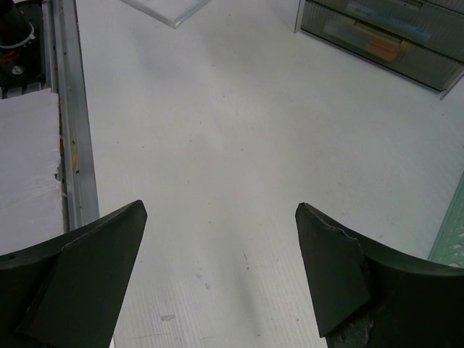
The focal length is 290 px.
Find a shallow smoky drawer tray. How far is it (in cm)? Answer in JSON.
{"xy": [417, 63], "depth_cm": 39.4}
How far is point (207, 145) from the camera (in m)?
0.39
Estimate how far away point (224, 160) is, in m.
0.38
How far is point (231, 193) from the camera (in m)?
0.36
